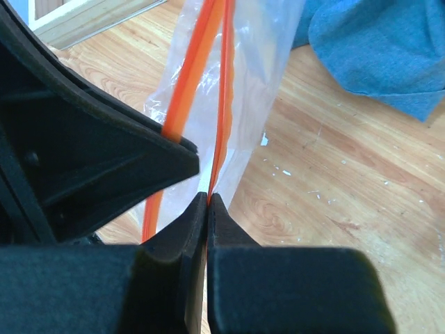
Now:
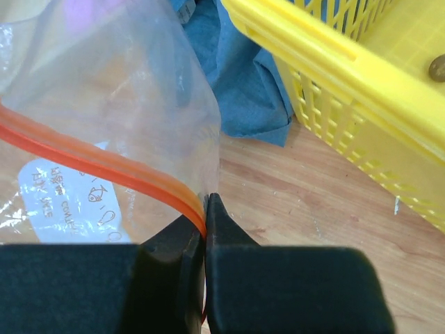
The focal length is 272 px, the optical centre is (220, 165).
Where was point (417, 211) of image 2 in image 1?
out of view
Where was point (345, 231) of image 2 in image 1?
out of view
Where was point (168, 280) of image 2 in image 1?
on the gripper
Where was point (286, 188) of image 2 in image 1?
[405, 180]
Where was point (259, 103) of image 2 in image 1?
[409, 50]
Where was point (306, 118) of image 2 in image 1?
out of view
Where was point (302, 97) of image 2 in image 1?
out of view
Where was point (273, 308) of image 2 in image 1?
on the gripper
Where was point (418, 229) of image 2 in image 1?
out of view
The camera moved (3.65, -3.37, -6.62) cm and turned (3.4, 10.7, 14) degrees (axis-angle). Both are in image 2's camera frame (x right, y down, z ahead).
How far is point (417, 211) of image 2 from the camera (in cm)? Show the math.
Same point in image 1: out of view, so can't triangulate
Depth by eye ≈ 27.5 cm
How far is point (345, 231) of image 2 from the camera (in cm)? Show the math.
Same point in image 1: out of view, so can't triangulate
Depth by eye ≈ 30.4 cm
